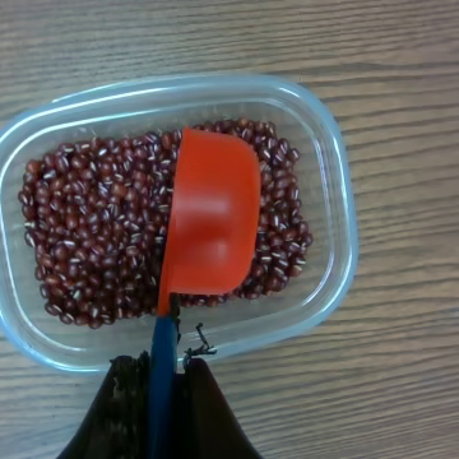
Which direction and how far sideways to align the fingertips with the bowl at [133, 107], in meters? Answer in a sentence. Laterally, the bowl at [133, 107] lies away from the gripper tips by 0.018 meters to the left.
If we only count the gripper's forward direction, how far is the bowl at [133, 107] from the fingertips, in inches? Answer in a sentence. The along-axis distance from the fingertips to the bowl at [133, 107] works out to 4.2 inches.
